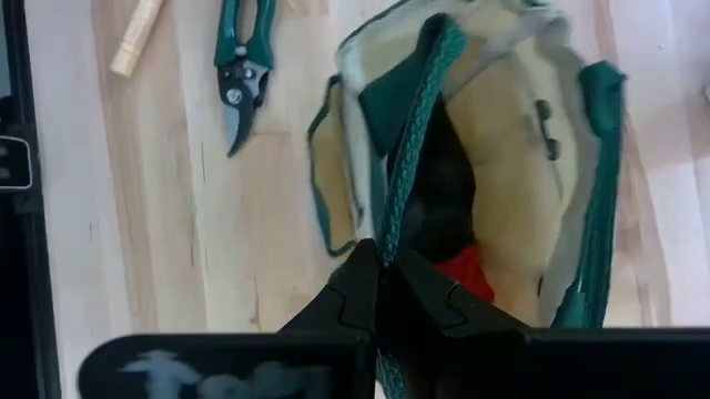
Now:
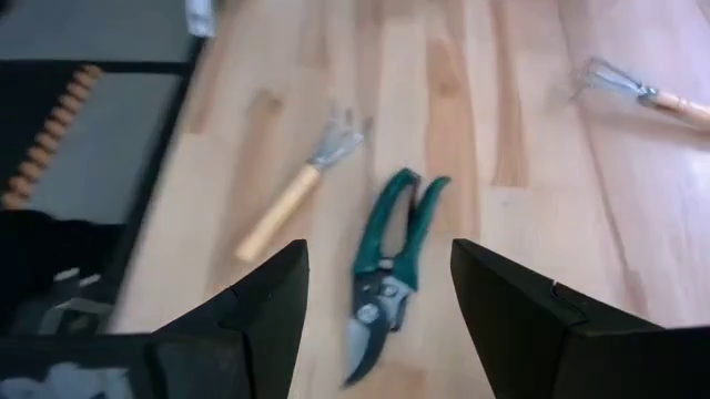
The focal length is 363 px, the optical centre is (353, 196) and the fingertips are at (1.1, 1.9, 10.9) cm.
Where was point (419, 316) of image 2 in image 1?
[279, 90]
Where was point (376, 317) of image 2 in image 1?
[241, 98]
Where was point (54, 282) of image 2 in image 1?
out of view
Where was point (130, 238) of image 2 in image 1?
[22, 79]
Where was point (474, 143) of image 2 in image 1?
out of view
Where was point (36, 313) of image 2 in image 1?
out of view
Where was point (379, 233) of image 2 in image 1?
[232, 23]
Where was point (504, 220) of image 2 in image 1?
out of view
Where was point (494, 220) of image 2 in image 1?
out of view
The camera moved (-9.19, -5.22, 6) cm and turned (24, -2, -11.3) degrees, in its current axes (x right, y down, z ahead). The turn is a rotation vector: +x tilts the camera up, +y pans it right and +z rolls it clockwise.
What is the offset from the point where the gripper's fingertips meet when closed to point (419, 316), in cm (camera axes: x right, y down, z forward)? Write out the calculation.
Match in image 1: (279, 90)
Lens distortion: small
Without the rotation = (279, 90) rotated by (-24, 2, 11.3) degrees = (301, 234)
Disparity in x = 301 - 419 = -118 px
Pixels from centre = 301 - 353 = -52 px
Depth = (focal length * move right - pixels from centre * move ahead) / disparity = (363 * (-9.19) - (-52) * 6) / (-118) = (-3335.97 - (-312)) / (-118) = -3023.97 / (-118) = 25.6 cm
Right of the camera = (x - centre x) * depth / focal length = (419 - 353) * 25.6 / 363 = 4.7 cm
Down from the camera = (y - centre y) * depth / focal length = (316 - 196) * 25.6 / 363 = 8.5 cm
From the fingertips = (right, down, depth) - fingertips = (4.7, 8.5, 25.6) - (1.1, 1.9, 10.9) = (3.6, 6.6, 14.7) cm
Between the fingers? no
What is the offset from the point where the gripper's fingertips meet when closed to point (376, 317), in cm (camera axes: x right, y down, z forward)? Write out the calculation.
Match in image 1: (241, 98)
Lens distortion: small
Without the rotation = (241, 98) rotated by (-24, 2, 11.3) degrees = (264, 234)
Disparity in x = 264 - 376 = -112 px
Pixels from centre = 264 - 353 = -89 px
Depth = (focal length * move right - pixels from centre * move ahead) / disparity = (363 * (-9.19) - (-89) * 6) / (-112) = (-3335.97 - (-534)) / (-112) = -2801.97 / (-112) = 25.0 cm
Right of the camera = (x - centre x) * depth / focal length = (376 - 353) * 25.0 / 363 = 1.6 cm
Down from the camera = (y - centre y) * depth / focal length = (317 - 196) * 25.0 / 363 = 8.3 cm
From the fingertips = (right, down, depth) - fingertips = (1.6, 8.3, 25.0) - (1.1, 1.9, 10.9) = (0.5, 6.4, 14.1) cm
Between the fingers? no
